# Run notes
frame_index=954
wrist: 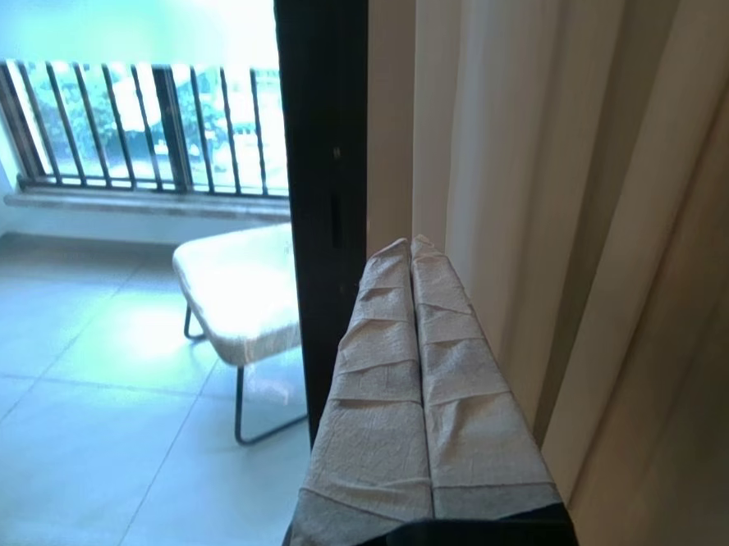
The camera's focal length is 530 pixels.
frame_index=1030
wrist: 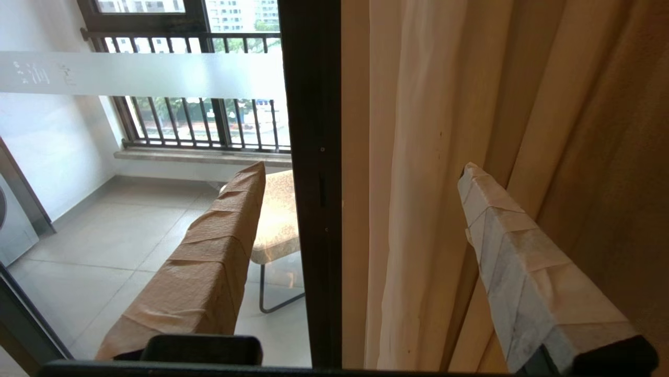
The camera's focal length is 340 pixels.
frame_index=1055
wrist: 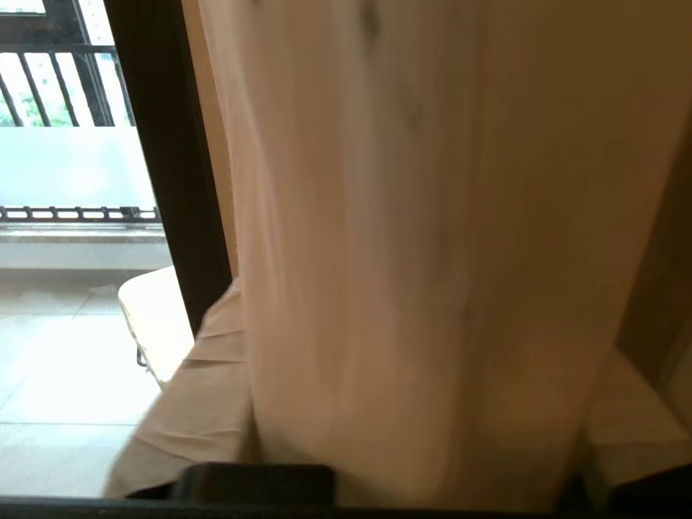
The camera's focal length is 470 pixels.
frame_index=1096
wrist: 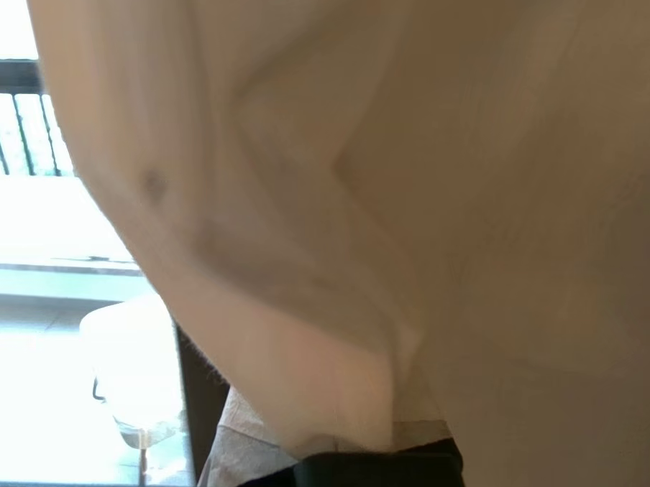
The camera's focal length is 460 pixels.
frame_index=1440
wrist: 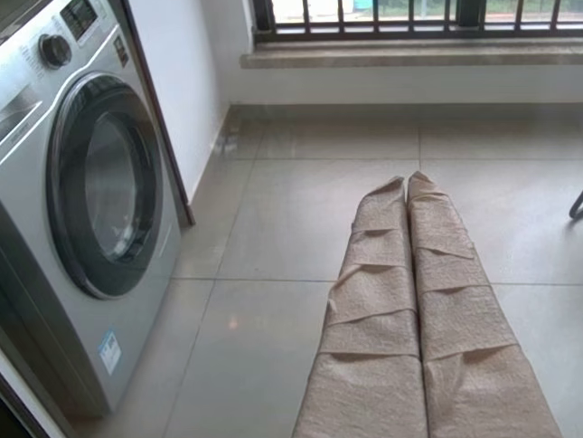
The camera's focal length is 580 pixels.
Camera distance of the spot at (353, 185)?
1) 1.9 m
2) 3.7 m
1
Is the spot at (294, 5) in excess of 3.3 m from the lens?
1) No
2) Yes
1
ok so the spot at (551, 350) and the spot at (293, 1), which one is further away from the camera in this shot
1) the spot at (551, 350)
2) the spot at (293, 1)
2
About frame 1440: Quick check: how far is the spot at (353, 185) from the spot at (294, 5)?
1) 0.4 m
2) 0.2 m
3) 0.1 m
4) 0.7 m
4
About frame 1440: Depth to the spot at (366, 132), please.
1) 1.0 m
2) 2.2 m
2
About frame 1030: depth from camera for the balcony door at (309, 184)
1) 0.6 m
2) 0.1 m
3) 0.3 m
1
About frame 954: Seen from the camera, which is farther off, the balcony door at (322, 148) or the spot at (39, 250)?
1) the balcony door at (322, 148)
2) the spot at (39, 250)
2
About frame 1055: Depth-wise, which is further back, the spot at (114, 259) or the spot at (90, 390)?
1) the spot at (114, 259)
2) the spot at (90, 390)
1
